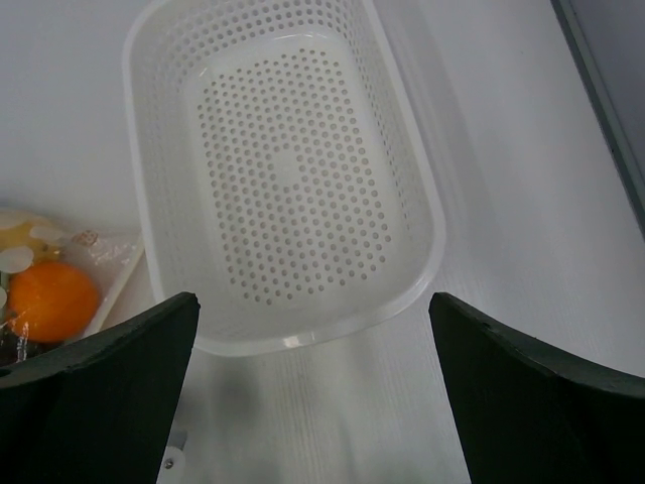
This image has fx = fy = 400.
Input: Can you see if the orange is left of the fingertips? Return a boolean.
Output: true
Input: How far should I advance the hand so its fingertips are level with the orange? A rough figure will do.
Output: Estimated 0.11 meters.
